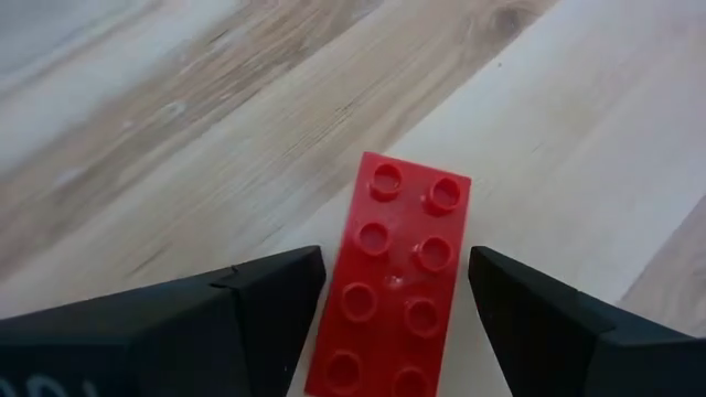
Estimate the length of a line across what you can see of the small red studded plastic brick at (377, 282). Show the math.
Actual size ≈ 3.1 cm
Edges: (334, 272), (451, 299)
Apparent size = √((451 − 334)² + (299 − 272)²) = 120 px
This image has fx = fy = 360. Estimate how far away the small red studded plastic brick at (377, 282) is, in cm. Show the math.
Depth = focal length × actual size / apparent size = 360 × 3.1 / 120 = 9.3 cm
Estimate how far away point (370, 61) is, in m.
0.11
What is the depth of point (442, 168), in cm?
10.9
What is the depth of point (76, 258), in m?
0.10
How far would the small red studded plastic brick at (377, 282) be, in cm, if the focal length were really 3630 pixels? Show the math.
Depth = focal length × actual size / apparent size = 3630 × 3.1 / 120 = 93.8 cm
